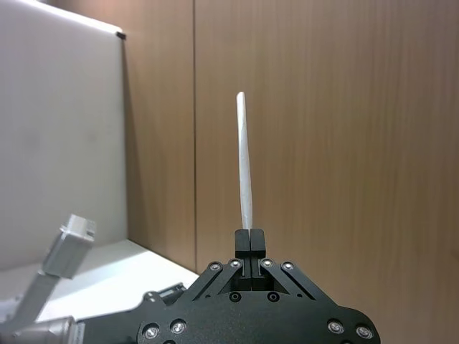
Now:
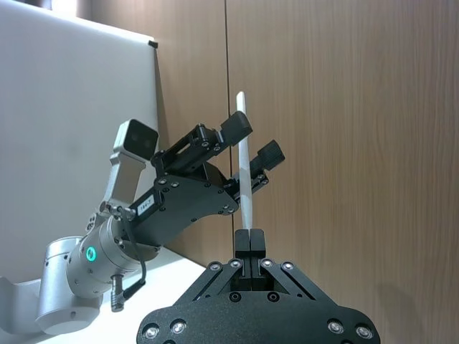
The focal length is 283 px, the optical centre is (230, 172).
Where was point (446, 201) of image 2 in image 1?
[378, 198]
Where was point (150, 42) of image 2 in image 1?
[118, 33]
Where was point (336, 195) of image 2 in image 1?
[289, 191]
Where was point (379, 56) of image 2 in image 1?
[329, 67]
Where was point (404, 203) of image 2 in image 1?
[345, 199]
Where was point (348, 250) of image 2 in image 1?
[298, 241]
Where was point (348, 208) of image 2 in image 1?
[299, 203]
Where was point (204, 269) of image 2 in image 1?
[167, 260]
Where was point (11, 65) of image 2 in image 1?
out of view
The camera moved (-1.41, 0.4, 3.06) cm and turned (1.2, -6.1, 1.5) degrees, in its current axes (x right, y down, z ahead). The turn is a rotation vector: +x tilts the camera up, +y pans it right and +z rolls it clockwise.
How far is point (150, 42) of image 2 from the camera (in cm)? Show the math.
Match in image 1: (118, 33)
Lens distortion: small
Corrected for the turn = (118, 33) rotated by (-1.2, 6.1, -1.5) degrees = (149, 48)
Shift in y = 48 - 42 = 6 px, too small to triangulate
Depth ≈ 86.5 cm
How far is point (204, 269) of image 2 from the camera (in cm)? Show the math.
Match in image 1: (167, 260)
Lens distortion: small
Corrected for the turn = (167, 260) rotated by (-1.2, 6.1, -1.5) degrees = (200, 266)
Shift in x = 200 - 204 = -4 px, too small to triangulate
Depth ≈ 75.9 cm
